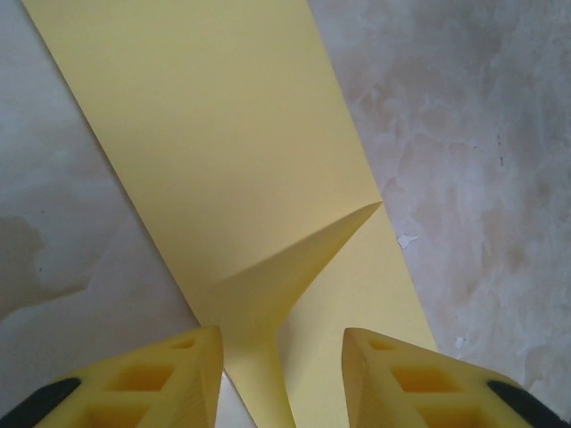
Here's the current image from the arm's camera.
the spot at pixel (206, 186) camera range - 5 in
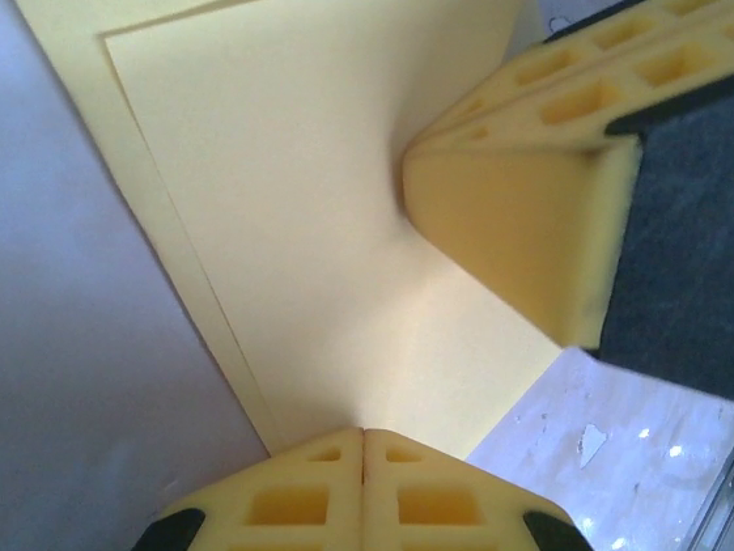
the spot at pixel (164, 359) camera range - 3 in
